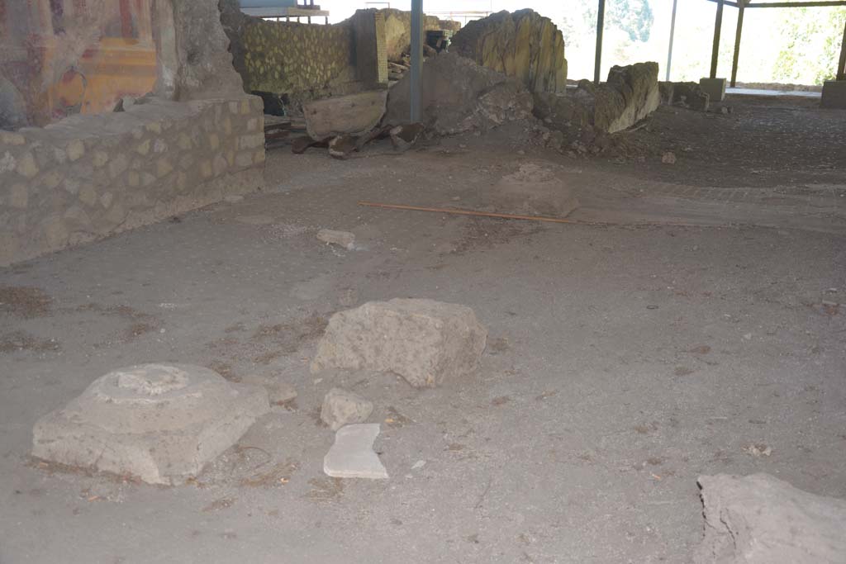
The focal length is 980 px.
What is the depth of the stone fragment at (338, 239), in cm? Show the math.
Edge pixels: (317, 232), (355, 242)
Physical size ≈ 28.3 cm
Size in the image = √((355 − 317)² + (242 − 232)²) = 39 px
Depth = focal length × physical size / size in the image = 980 × 28.3 / 39 = 711.1 cm
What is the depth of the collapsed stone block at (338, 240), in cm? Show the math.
Edge pixels: (317, 232), (355, 242)
Physical size ≈ 28.3 cm
Size in the image = √((355 − 317)² + (242 − 232)²) = 39 px
Depth = focal length × physical size / size in the image = 980 × 28.3 / 39 = 711.1 cm
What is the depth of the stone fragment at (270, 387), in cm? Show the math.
Edge pixels: (244, 377), (293, 401)
Physical size ≈ 23.0 cm
Size in the image = √((293 − 244)² + (401 − 377)²) = 55 px
Depth = focal length × physical size / size in the image = 980 × 23.0 / 55 = 409.8 cm
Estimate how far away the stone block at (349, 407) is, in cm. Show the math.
Edge pixels: (320, 409), (373, 409)
Physical size ≈ 21.2 cm
Size in the image = 373 − 320 = 53 px
Depth = focal length × physical size / size in the image = 980 × 21.2 / 53 = 392.0 cm
